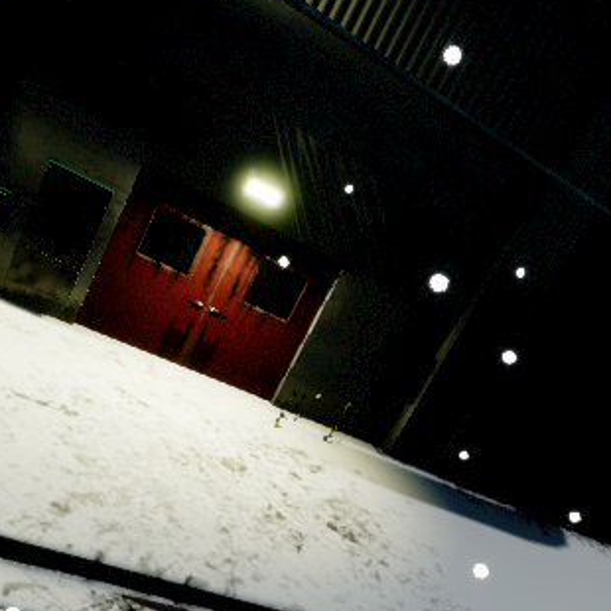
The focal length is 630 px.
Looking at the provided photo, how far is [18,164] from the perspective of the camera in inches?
319

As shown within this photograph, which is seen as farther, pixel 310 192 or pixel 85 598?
pixel 310 192

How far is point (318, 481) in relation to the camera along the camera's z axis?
25.0 ft

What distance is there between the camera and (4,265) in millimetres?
8338

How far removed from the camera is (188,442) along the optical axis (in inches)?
273

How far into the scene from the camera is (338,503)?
7293mm

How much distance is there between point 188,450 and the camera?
6.76 metres

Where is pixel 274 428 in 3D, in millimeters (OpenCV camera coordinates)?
(-405, 1759, 8634)

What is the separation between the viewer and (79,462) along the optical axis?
5.56 metres

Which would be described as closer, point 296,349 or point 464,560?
point 464,560

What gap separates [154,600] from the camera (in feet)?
15.0

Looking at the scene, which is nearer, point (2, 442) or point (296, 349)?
point (2, 442)

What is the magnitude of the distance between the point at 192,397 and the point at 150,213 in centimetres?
246

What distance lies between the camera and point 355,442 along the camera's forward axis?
32.0 ft

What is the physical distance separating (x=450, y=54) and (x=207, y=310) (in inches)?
242

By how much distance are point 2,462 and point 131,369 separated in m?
3.17

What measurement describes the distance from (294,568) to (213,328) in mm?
4354

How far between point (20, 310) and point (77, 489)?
152 inches

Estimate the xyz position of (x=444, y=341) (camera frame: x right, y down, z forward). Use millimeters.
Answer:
(2191, 627, 9735)

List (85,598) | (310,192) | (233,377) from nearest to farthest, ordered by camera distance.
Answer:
(85,598)
(310,192)
(233,377)

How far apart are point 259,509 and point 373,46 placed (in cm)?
597

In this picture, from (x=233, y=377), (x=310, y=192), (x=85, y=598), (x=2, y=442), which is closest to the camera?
(x=85, y=598)

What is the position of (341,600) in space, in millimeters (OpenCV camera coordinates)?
(330, 2639, 5312)
